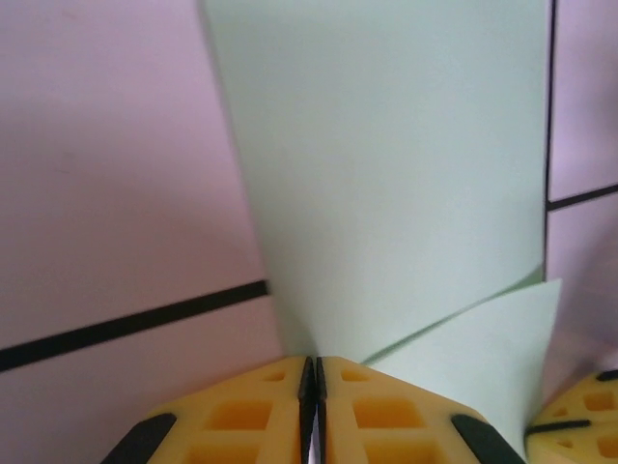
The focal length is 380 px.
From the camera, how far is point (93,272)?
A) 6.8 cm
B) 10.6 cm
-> A) 6.8 cm
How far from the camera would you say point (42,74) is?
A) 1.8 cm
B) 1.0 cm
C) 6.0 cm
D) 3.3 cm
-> C) 6.0 cm
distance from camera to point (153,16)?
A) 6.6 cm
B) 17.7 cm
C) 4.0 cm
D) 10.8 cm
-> A) 6.6 cm
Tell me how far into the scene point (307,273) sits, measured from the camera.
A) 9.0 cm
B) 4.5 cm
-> A) 9.0 cm
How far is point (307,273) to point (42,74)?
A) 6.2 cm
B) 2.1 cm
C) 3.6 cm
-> A) 6.2 cm
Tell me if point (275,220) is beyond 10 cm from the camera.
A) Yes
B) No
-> B) No
